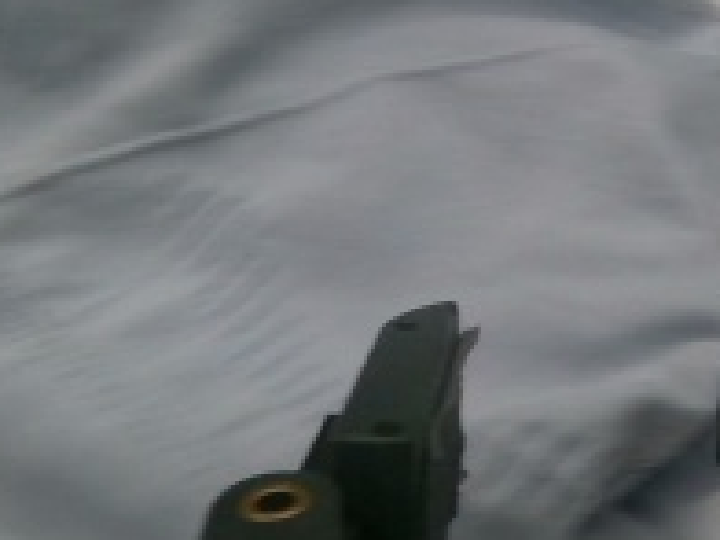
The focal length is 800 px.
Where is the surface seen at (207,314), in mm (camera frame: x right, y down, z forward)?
(-35, 11, 203)

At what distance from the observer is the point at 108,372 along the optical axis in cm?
19.0

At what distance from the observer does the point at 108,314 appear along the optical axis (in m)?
0.206

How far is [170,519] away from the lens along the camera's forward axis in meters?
0.156

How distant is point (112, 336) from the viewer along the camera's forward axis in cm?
20.0

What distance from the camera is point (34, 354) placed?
0.196 meters

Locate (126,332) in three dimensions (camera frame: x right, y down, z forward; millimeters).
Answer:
(-53, 15, 200)

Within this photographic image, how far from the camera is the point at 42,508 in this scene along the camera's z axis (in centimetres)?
16.3

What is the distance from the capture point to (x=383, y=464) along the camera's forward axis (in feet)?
0.232

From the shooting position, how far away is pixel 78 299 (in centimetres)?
21.0

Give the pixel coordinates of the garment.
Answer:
(203, 189)
